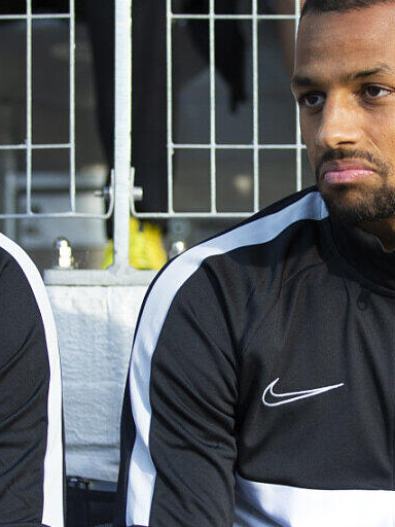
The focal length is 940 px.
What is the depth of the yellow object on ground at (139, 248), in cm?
365.4
